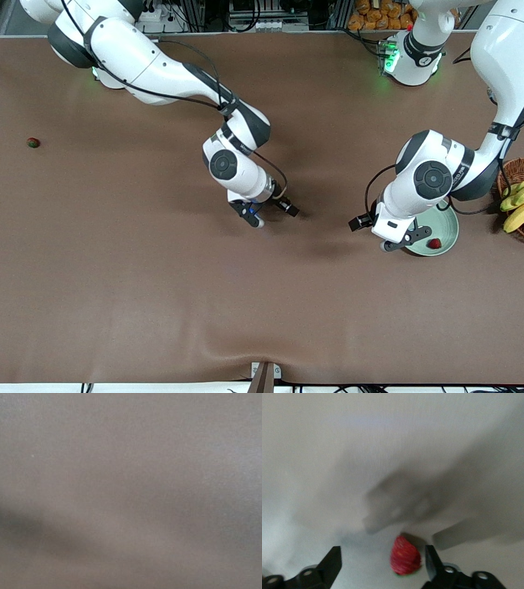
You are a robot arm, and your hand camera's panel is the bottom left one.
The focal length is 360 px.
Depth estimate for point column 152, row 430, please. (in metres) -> 0.236
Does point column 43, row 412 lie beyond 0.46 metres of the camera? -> no
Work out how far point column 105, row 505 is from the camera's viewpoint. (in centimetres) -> 24.2
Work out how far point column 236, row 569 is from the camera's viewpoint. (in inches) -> 10.0
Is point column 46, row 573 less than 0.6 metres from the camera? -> yes
